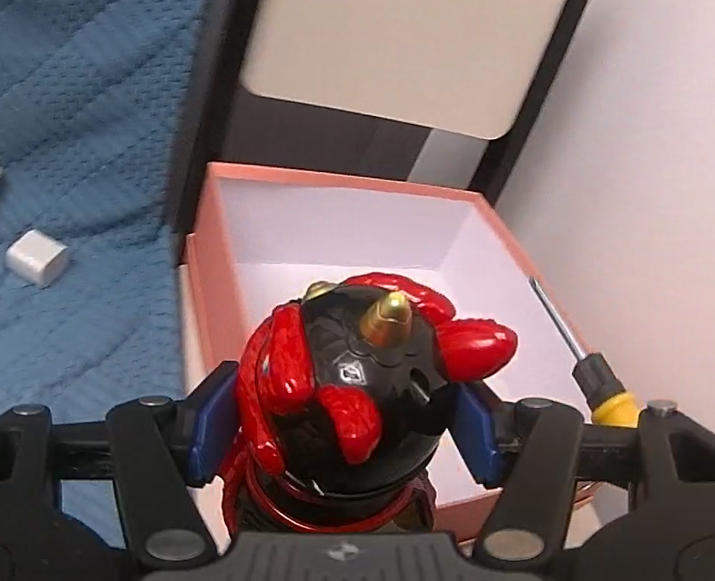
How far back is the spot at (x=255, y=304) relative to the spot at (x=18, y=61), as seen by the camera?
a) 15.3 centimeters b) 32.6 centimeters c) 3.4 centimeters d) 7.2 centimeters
a
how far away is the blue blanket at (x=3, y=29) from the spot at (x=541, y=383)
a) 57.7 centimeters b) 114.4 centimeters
a
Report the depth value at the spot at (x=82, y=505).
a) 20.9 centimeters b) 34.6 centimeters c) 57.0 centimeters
b
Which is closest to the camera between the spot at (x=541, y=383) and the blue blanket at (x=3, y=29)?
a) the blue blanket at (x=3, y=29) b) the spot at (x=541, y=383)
a
